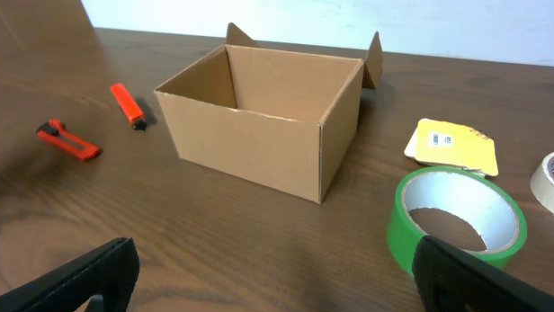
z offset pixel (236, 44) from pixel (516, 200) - 13.5 centimetres
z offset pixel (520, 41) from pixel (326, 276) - 22.8 centimetres
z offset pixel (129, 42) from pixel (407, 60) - 21.7 centimetres
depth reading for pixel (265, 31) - 65.8 centimetres
